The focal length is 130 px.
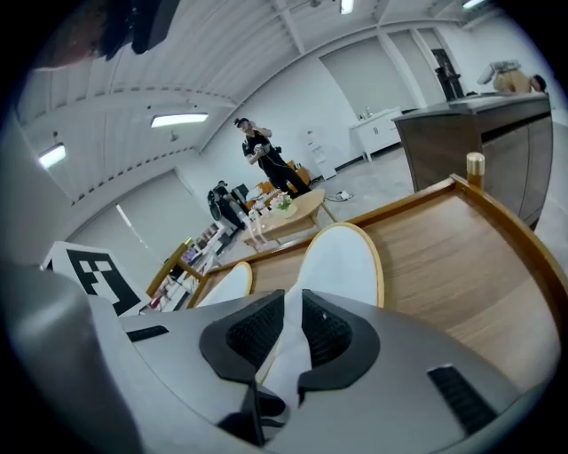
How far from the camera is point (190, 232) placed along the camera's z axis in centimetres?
286.7

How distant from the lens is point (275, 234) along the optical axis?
109.1 cm

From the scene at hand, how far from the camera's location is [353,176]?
84.33 inches

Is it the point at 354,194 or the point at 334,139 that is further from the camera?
the point at 334,139

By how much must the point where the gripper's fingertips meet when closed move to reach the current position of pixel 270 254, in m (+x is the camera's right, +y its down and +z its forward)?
(-0.035, 0.004, 0.152)

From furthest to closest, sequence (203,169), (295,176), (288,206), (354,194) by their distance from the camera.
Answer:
(203,169) > (295,176) > (354,194) > (288,206)

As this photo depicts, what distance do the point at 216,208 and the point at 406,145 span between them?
3443mm

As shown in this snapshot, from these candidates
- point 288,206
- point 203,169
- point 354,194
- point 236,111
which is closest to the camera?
point 288,206

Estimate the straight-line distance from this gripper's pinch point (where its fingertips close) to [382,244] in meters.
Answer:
0.126

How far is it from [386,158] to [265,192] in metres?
2.879

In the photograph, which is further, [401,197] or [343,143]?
[343,143]

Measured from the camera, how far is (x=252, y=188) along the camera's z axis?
3.760 meters

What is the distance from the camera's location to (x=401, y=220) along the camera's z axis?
0.477 ft

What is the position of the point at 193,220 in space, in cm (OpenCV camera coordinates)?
(-251.6, -15.1, 301.7)

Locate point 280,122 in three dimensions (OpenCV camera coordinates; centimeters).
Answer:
(-26.1, -233.0, 258.0)

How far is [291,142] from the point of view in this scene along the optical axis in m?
2.799

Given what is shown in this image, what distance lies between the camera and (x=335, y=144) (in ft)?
8.587

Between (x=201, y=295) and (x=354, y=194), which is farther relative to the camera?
(x=354, y=194)

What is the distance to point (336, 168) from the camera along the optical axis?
9.552 feet

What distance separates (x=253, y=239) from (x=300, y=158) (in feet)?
8.361

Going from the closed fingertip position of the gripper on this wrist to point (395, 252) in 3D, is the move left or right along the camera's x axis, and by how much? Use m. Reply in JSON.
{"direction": "right", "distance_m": 0.122}

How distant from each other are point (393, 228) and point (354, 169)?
108.30 inches

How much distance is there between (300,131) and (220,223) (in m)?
3.131

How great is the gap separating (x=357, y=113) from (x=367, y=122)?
0.537m

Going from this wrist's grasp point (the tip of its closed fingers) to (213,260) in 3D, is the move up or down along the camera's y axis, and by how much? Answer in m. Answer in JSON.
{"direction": "down", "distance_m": 0.480}

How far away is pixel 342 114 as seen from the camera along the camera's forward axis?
221.6 centimetres

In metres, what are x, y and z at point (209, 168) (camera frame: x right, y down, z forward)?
(-2.483, -1.727, 3.491)
